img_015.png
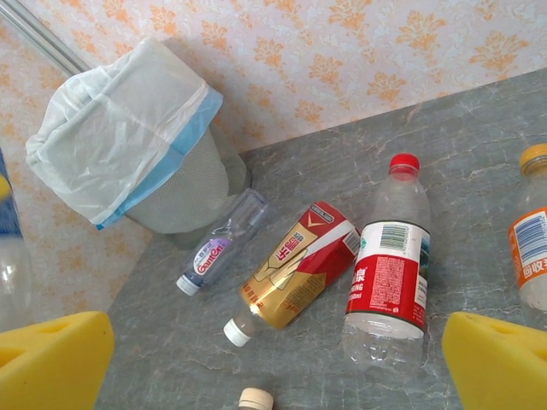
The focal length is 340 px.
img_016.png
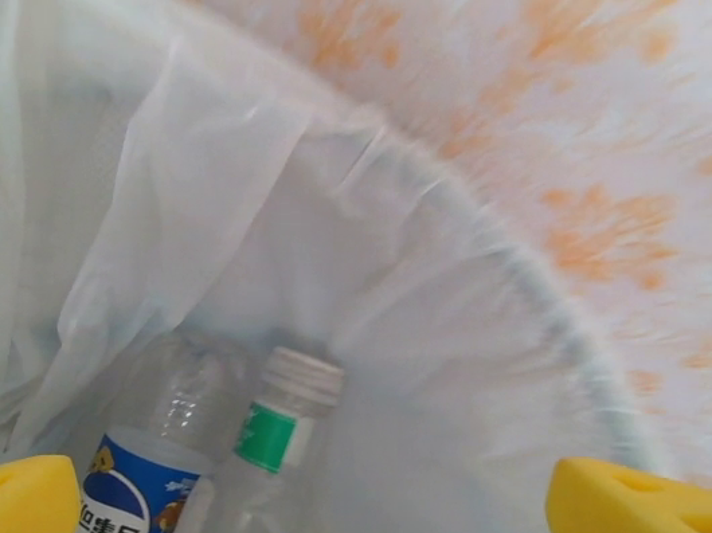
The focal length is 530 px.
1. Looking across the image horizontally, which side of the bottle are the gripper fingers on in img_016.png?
Right.
